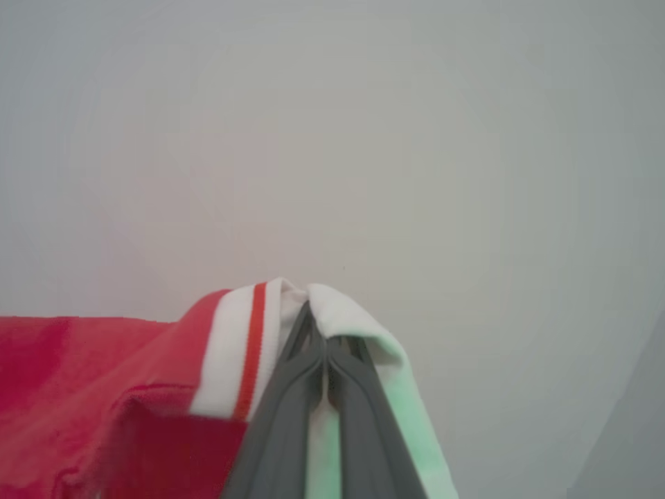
- 3D dist the spot at x=483, y=287 to the spot at x=478, y=388: 0.070 meters.
- estimated depth of the spot at x=478, y=388: 0.237 meters.
- depth at the spot at x=540, y=383: 0.234 meters.
- the spot at x=584, y=223 → the spot at x=490, y=425 length: 0.170 meters.
- the spot at x=527, y=364 distance from the spot at x=540, y=383: 0.016 meters.
- the spot at x=584, y=223 depth value: 0.270 meters.
- distance from camera to the spot at x=470, y=285: 0.253 meters.
